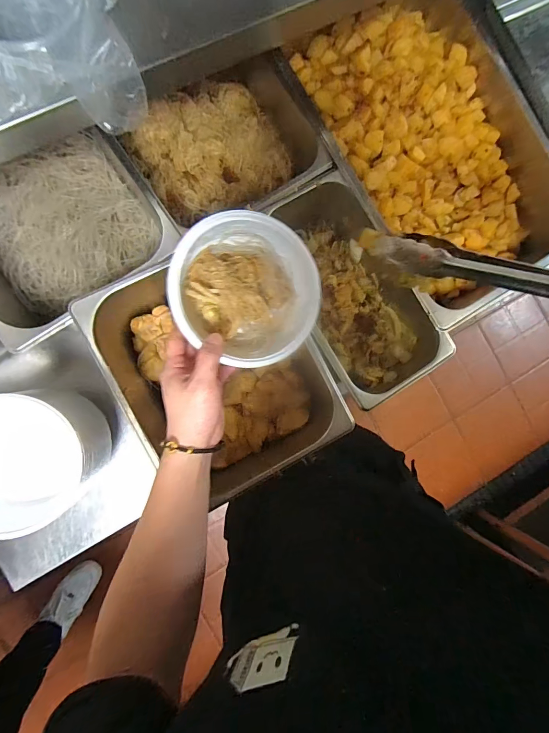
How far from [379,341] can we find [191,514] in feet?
1.269

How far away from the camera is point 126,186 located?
1.970 feet

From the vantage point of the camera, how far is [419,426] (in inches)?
56.02

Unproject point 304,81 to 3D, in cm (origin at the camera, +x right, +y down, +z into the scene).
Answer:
(5.2, -46.6, 59.5)

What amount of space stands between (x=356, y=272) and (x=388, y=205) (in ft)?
0.417

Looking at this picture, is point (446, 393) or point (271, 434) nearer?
point (271, 434)

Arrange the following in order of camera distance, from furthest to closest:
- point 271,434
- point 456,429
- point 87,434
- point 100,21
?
1. point 456,429
2. point 271,434
3. point 87,434
4. point 100,21

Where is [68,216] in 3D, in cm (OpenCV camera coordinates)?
(-31.1, -22.9, 58.3)

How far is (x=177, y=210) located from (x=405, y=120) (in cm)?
39.4

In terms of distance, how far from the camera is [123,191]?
60.1cm

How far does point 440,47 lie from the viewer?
1.920ft

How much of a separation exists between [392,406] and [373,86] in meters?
1.090

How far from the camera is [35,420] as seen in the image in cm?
57.3

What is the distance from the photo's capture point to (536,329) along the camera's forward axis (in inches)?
55.67

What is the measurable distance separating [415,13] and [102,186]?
60.0 centimetres

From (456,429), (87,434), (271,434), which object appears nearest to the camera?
(87,434)

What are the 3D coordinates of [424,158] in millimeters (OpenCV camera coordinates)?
(250, -344, 589)

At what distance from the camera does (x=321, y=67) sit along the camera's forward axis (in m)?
0.593

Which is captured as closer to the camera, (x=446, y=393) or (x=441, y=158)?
(x=441, y=158)

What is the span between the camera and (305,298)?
0.439 metres

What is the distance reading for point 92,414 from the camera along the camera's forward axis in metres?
0.553

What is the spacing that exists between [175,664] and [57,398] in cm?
36.4

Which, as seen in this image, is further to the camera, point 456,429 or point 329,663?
point 456,429
